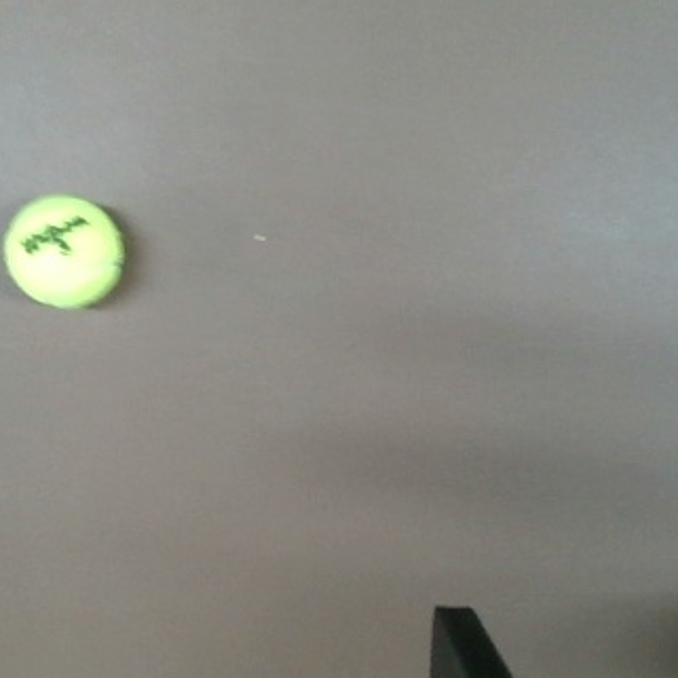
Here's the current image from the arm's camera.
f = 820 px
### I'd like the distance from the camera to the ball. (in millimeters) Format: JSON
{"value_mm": 481}

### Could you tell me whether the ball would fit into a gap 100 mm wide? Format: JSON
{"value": true}

